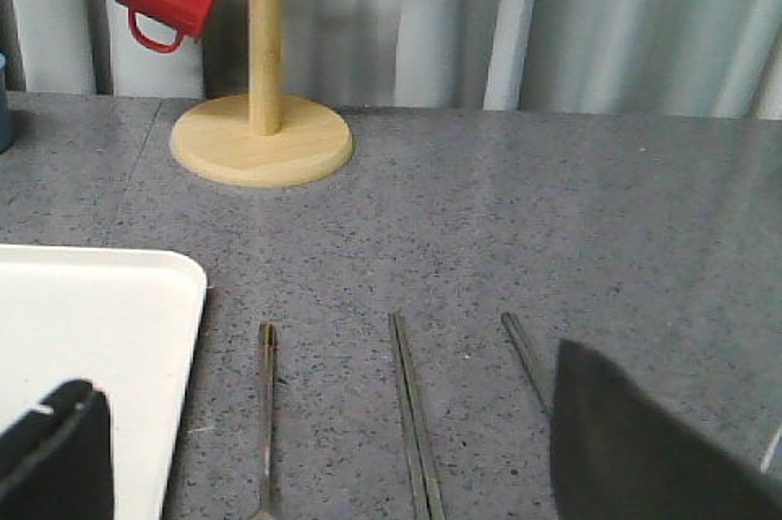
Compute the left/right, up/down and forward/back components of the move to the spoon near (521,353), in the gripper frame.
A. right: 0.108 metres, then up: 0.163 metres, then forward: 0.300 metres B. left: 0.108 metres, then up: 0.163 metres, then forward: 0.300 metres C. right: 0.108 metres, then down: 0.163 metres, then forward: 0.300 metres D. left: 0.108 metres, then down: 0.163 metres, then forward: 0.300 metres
C.

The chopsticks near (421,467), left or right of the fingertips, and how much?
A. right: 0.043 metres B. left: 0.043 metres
A.

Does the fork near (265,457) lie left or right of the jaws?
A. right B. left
B.

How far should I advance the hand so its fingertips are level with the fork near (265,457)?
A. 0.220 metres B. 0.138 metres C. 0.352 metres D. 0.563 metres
A.

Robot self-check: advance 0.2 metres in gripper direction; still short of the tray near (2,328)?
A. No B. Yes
B.

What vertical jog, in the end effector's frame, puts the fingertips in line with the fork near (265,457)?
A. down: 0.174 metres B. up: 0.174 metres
A.

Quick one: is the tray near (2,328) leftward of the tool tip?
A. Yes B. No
A.

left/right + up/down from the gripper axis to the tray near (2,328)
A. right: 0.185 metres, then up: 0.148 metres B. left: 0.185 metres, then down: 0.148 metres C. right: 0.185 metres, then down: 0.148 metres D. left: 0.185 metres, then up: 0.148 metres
B.

